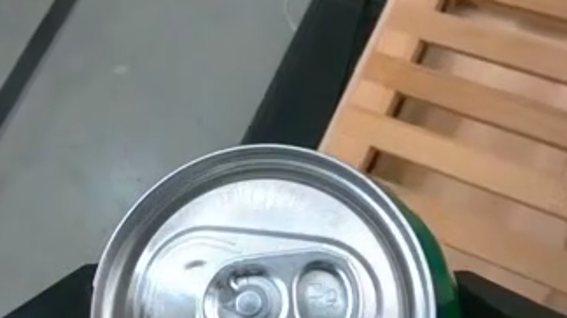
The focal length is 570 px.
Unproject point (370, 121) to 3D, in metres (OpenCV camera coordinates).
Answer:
(0.036, -0.015, 0.247)

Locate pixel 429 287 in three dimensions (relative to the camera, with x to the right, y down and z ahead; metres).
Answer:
(0.021, 0.019, 0.084)

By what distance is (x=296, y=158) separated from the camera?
95mm

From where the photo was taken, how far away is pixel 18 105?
4.916ft

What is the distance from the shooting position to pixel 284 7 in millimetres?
1468

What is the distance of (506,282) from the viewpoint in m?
0.220

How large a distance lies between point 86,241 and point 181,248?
133.5cm

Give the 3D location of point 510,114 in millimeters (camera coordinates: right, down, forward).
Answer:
(90, -17, 239)

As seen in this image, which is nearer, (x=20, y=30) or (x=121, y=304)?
(x=121, y=304)

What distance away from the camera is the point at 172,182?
9.7 cm

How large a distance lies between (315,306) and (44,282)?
4.546 ft

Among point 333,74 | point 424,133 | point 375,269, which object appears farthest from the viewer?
point 333,74

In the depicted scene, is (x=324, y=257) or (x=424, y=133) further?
(x=424, y=133)

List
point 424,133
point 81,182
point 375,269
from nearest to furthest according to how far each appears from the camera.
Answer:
1. point 375,269
2. point 424,133
3. point 81,182

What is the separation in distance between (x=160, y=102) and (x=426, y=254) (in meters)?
1.395

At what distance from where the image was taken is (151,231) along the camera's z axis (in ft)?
0.307

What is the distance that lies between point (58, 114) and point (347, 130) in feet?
4.514

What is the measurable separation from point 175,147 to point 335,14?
637 millimetres

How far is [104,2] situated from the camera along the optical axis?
1571 mm

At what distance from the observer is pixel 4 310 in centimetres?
130.1

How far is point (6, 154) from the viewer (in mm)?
1451

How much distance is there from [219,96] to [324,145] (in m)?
1.182

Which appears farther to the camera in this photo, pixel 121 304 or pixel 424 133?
pixel 424 133
